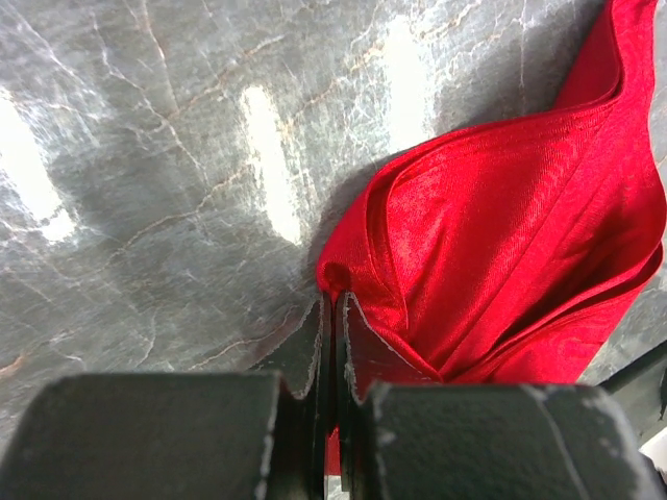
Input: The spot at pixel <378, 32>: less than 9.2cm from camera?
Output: No.
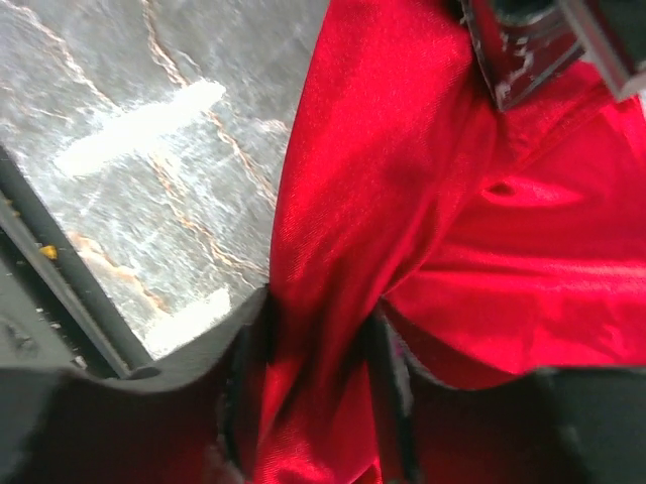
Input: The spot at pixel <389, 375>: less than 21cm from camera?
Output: Yes.
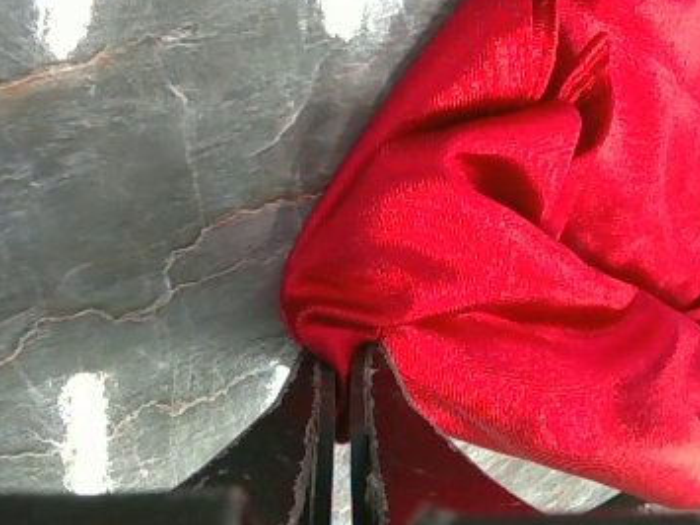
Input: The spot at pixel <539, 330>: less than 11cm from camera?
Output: No.
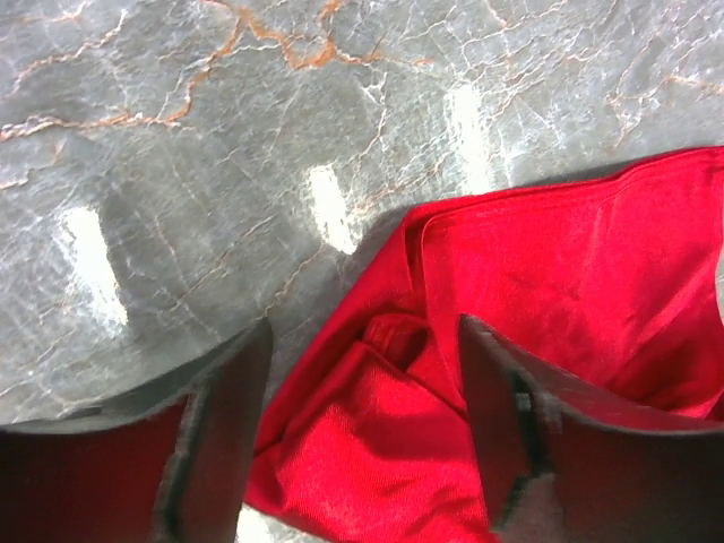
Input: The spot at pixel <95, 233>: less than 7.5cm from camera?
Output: No.
